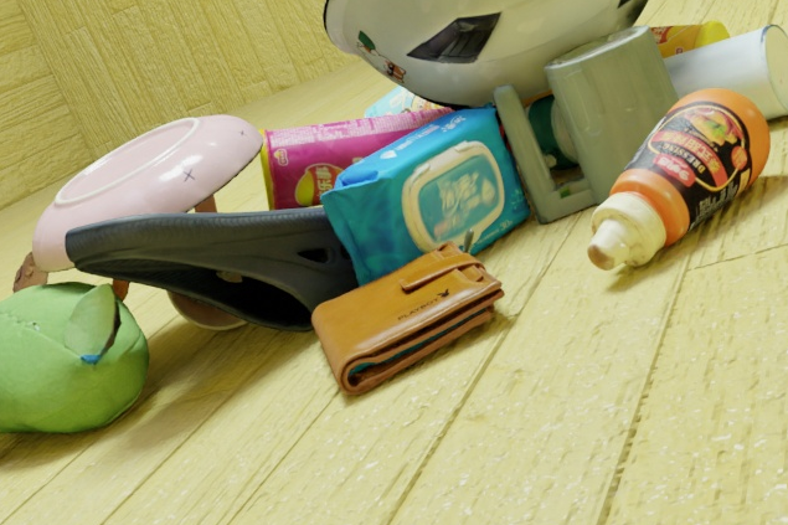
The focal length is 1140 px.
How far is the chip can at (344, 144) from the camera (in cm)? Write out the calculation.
Opposite edges: (264, 142), (464, 115)
Physical size across the line of sight ≈ 17.0 cm
Size in the image = √((464 − 264)² + (142 − 115)²) = 202 px
Distance from the camera = focal length × physical size / size in the image = 1140 × 17.0 / 202 = 95.9 cm
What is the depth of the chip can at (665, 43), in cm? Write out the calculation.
Opposite edges: (522, 99), (728, 29)
Physical size across the line of sight ≈ 18.4 cm
Size in the image = √((728 − 522)² + (99 − 29)²) = 218 px
Distance from the camera = focal length × physical size / size in the image = 1140 × 18.4 / 218 = 96.2 cm
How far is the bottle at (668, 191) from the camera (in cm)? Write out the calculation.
Opposite edges: (587, 256), (762, 115)
Physical size across the line of sight ≈ 13.0 cm
Size in the image = √((762 − 587)² + (256 − 115)²) = 225 px
Distance from the camera = focal length × physical size / size in the image = 1140 × 13.0 / 225 = 65.9 cm
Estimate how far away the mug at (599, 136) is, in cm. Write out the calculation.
Opposite edges: (513, 158), (677, 93)
Physical size across the line of sight ≈ 12.3 cm
Size in the image = √((677 − 513)² + (158 − 93)²) = 176 px
Distance from the camera = focal length × physical size / size in the image = 1140 × 12.3 / 176 = 79.7 cm
